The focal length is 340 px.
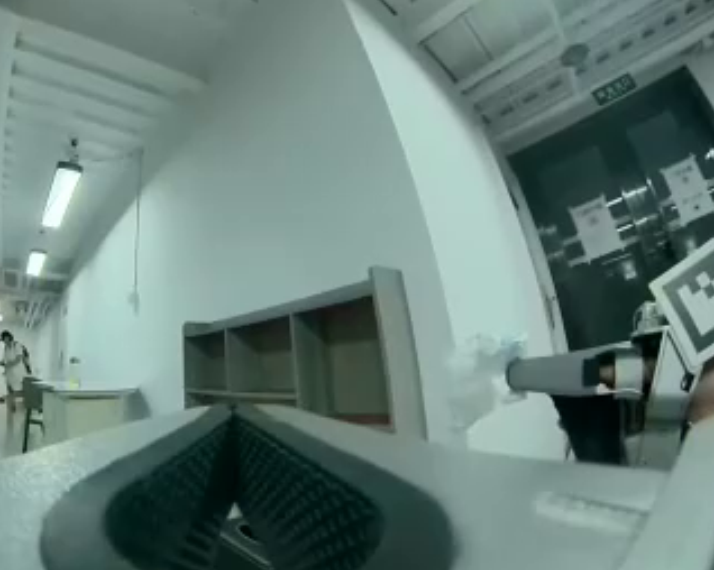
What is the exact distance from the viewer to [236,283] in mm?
1253

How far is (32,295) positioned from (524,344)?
20.610 feet

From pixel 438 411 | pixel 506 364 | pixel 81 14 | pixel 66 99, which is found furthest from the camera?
pixel 66 99

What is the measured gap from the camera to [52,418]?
146.7 cm

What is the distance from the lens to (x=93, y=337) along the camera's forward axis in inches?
100.28

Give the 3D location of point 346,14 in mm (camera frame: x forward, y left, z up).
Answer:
(1000, -38, 924)

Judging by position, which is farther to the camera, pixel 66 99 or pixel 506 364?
pixel 66 99

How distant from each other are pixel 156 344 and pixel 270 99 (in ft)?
4.699

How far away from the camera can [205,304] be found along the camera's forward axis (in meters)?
1.376

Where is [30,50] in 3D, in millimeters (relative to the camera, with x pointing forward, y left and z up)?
(997, 1691, 1336)

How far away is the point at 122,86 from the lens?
1525 millimetres

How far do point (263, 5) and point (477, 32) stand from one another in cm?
143.0

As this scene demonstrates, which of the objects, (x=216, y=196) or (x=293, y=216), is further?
(x=216, y=196)

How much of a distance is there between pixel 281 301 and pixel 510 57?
2.328 m

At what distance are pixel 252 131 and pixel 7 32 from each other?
134.8cm

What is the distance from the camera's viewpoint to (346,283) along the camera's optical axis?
3.146 feet

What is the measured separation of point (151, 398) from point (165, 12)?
2.168 meters

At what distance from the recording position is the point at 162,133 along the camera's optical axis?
190.0 cm

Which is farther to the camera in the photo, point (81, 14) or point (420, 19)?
point (420, 19)

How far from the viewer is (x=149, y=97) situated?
1710 mm

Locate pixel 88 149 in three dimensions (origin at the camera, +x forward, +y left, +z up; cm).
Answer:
(193.3, 203.3, 107.9)

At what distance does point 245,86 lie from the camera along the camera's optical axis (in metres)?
1.335

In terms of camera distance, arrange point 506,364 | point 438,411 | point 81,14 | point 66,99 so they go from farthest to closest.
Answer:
point 66,99 → point 81,14 → point 438,411 → point 506,364
